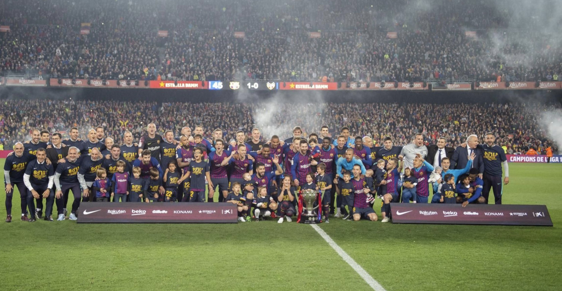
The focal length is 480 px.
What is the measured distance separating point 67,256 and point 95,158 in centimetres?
378

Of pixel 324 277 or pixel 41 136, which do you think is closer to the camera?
pixel 324 277

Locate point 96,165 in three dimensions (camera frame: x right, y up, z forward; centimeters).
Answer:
(-408, -45, 1067)

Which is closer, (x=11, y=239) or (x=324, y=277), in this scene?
(x=324, y=277)

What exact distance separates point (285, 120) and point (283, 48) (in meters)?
7.56

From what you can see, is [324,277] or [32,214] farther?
[32,214]

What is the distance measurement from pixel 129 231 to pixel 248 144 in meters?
3.60

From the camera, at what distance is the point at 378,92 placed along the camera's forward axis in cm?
4197

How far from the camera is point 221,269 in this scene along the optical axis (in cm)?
650

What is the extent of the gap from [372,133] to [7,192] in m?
31.4

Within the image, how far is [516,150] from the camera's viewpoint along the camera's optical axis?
36.8 meters

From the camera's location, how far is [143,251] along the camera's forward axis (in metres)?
7.55

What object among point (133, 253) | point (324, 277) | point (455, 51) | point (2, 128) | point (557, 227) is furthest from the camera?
point (455, 51)

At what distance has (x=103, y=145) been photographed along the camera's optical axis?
37.3ft

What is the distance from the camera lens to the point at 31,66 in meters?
39.4

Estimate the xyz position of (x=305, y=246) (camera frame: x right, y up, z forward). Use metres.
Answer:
(0.40, -1.67, 7.97)

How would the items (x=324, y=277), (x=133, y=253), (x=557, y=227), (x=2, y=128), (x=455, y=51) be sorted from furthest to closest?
(x=455, y=51), (x=2, y=128), (x=557, y=227), (x=133, y=253), (x=324, y=277)

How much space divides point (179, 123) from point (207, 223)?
2976cm

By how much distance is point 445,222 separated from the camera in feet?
33.0

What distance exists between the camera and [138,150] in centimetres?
1121

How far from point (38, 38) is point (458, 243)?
43.3 meters

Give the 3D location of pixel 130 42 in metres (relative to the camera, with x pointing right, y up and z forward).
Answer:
(-13.36, 9.16, 43.00)

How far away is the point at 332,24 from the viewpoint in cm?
4762
